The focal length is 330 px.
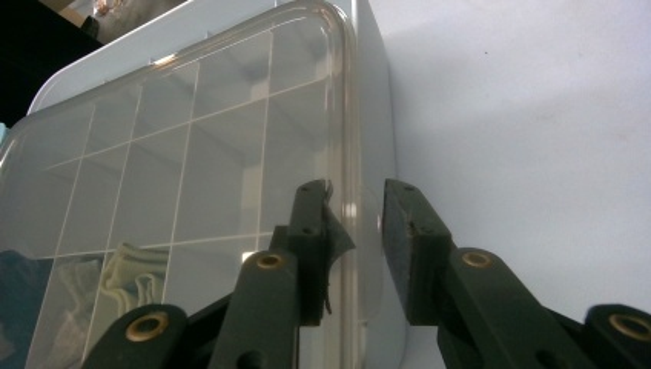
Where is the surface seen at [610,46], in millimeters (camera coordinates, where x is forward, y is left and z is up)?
(174, -150, 72)

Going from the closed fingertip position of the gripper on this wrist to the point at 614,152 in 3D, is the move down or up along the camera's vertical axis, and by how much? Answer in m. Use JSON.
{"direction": "up", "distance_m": 0.022}

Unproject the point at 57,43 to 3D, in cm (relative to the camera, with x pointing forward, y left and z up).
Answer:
(90.5, 72.9, 38.4)

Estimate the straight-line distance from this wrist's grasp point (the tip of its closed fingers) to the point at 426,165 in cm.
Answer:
10.2

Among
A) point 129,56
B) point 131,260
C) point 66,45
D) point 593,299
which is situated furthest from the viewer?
point 66,45

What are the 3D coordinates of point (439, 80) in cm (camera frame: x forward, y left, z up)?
(21.2, -7.3, 6.6)

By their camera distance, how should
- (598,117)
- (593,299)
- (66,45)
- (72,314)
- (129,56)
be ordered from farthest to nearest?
(66,45) > (129,56) > (72,314) > (598,117) > (593,299)

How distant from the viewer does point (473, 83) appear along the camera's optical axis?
0.661 feet

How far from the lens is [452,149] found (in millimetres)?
194

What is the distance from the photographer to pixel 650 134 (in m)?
0.15

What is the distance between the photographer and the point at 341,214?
98mm

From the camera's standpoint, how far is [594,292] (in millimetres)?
144

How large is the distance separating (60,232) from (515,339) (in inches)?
12.11

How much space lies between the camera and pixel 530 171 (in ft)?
0.56

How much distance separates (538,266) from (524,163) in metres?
0.05

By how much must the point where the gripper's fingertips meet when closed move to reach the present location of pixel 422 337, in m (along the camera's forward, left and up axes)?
(0.056, -0.041, -0.071)

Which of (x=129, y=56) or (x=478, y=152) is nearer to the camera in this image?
(x=478, y=152)

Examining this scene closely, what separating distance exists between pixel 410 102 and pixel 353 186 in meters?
0.13

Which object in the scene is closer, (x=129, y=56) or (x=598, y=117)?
(x=598, y=117)

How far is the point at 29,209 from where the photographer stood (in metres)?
0.27

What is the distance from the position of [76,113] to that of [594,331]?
0.36 meters

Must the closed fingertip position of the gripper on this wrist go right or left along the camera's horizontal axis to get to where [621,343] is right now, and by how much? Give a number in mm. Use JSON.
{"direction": "right", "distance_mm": 38}

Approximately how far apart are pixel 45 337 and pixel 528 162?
31.9cm

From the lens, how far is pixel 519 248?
0.534ft

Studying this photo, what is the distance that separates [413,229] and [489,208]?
0.12 m

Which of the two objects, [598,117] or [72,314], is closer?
[598,117]

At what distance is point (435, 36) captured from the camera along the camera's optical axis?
0.23 m
